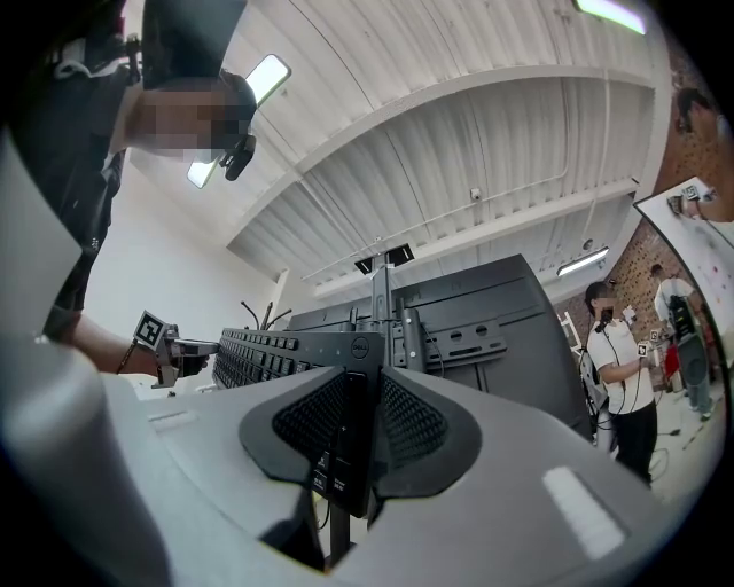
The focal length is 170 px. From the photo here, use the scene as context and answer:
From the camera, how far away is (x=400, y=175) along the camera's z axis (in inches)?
55.87

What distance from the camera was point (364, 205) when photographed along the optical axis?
5.529ft

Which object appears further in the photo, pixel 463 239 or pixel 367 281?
pixel 367 281

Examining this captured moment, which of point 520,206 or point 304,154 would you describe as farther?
point 520,206

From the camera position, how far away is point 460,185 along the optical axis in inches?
56.68

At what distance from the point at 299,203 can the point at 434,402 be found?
2.01 metres

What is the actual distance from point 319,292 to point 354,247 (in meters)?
1.05

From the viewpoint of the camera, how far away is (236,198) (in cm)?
150.5

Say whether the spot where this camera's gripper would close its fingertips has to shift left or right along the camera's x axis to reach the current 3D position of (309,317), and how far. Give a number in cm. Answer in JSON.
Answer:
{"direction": "left", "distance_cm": 30.9}

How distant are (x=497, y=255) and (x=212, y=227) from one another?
3925 millimetres

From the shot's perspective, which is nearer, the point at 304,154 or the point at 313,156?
the point at 313,156

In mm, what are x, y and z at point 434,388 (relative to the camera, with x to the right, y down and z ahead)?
(32, 47, 74)

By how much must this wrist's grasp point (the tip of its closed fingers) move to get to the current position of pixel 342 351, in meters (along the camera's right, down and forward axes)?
(-0.010, -0.012, 0.005)

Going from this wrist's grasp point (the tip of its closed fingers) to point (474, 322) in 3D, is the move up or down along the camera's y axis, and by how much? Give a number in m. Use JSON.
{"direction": "down", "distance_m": 0.032}

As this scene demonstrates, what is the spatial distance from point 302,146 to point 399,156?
84.6cm

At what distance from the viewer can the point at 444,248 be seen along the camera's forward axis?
6.361ft

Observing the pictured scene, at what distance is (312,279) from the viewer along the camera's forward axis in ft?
8.85

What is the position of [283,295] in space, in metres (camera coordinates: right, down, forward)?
(-1.141, 0.072, 2.228)

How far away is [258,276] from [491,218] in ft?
10.07

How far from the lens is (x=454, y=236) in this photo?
1926 mm

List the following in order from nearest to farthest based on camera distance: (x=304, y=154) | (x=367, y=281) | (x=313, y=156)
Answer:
1. (x=313, y=156)
2. (x=304, y=154)
3. (x=367, y=281)

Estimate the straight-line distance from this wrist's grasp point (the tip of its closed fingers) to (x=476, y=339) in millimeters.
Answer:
389

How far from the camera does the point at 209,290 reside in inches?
59.00

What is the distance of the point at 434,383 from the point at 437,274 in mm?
2685

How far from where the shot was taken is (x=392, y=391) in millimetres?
90

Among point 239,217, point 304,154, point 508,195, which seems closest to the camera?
point 304,154

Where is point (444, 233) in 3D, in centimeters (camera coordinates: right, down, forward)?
(92.8, -68.6, 194.3)
